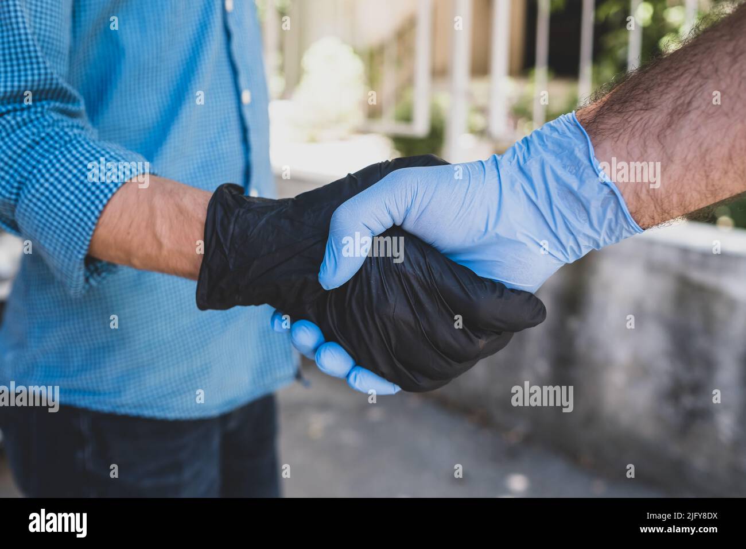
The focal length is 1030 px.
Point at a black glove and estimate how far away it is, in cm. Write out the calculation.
Location: (373, 298)
Opposite edges: (206, 227), (507, 340)
Span in the image = sqrt((507 - 206)^2 + (340 - 227)^2) = 322 px
Real span: about 20.4 cm
Depth = focal length * real span / span in the image = 1030 * 20.4 / 322 = 65.3 cm
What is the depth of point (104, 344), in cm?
76.7
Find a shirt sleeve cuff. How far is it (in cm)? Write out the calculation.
Location: (73, 201)
Opposite edges: (57, 278), (86, 134)
Span in the image = sqrt((86 - 57)^2 + (278 - 134)^2) = 147 px
Real span: about 9.1 cm
Depth = focal length * real span / span in the image = 1030 * 9.1 / 147 = 63.8 cm
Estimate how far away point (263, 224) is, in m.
0.651
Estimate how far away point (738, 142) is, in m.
0.600
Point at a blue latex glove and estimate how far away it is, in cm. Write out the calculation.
Location: (495, 209)
Opposite edges: (330, 231), (618, 193)
Span in the image = sqrt((618 - 330)^2 + (231 - 193)^2) = 290 px
Real span: about 18.5 cm
Depth = focal length * real span / span in the image = 1030 * 18.5 / 290 = 65.7 cm
